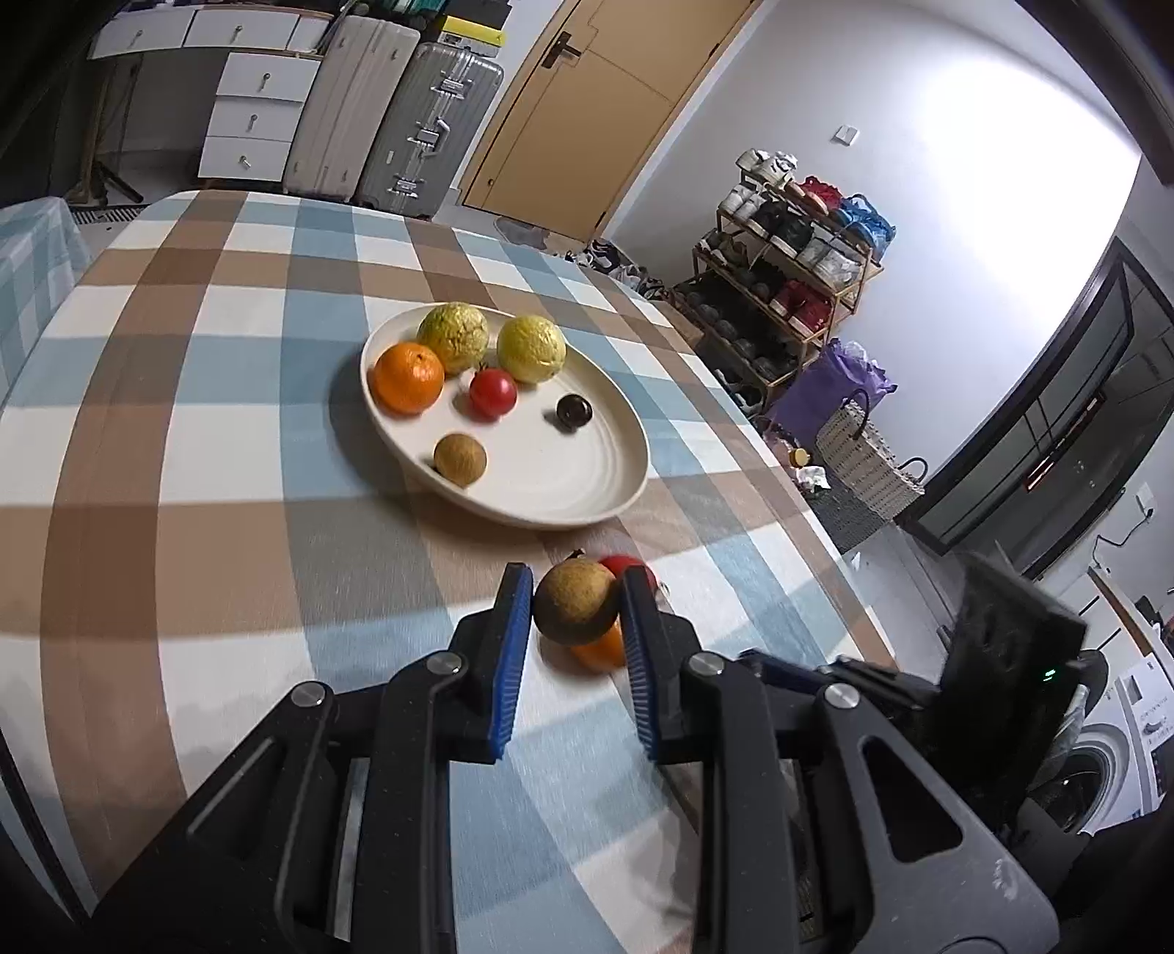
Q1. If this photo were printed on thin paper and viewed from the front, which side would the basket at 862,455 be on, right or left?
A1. Right.

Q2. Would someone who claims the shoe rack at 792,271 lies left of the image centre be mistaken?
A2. Yes.

